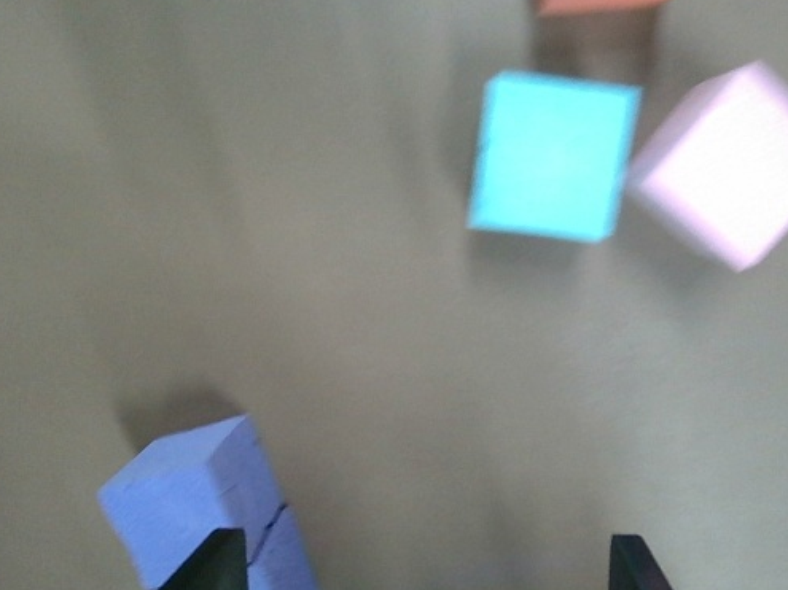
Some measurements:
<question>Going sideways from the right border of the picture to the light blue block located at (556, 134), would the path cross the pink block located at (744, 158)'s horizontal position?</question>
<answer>yes</answer>
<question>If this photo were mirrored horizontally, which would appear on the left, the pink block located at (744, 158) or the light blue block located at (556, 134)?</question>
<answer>the pink block</answer>
